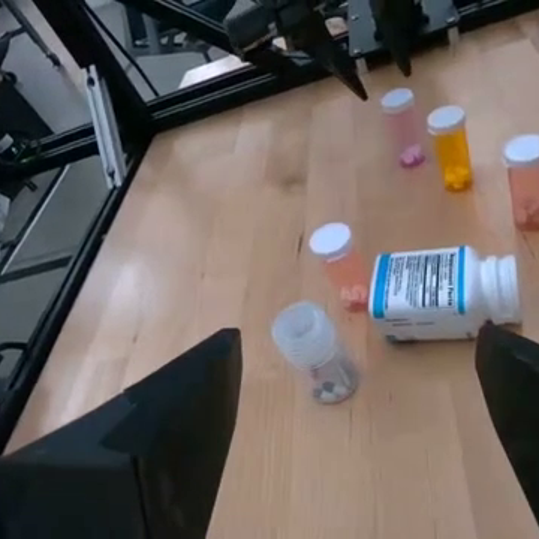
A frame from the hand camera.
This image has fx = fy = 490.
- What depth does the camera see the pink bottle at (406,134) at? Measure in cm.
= 40.2
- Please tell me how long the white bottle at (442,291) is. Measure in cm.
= 8.1
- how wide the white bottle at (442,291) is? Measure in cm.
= 5.3
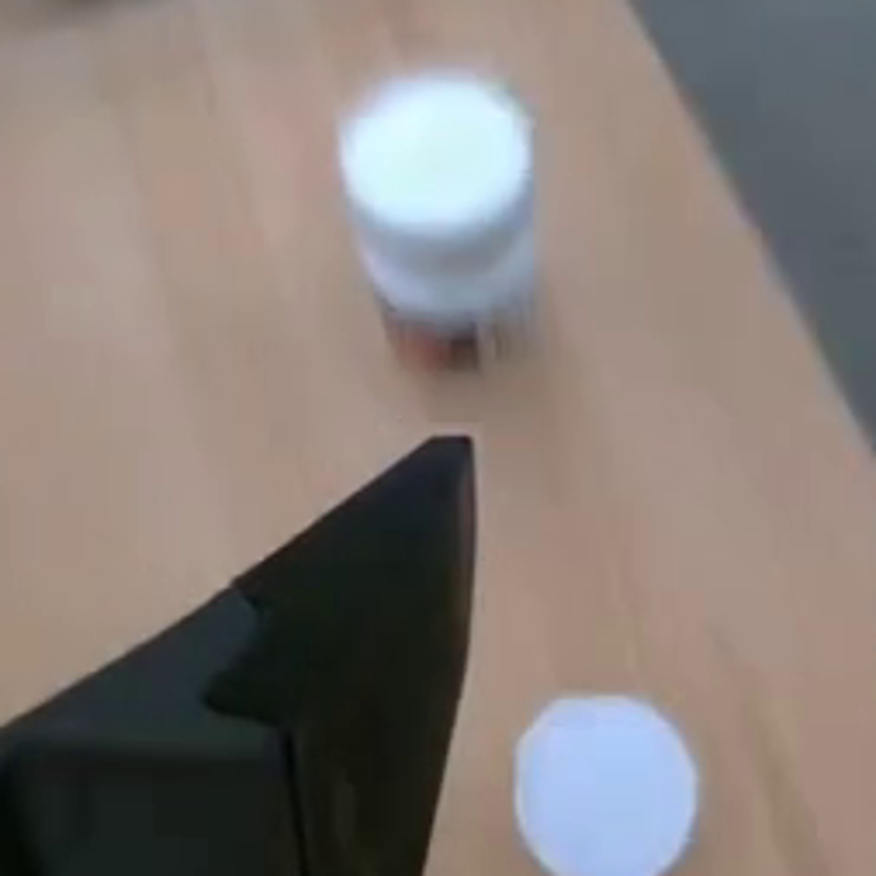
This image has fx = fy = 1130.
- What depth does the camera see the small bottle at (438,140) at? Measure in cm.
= 19.7
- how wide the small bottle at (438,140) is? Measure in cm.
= 3.1
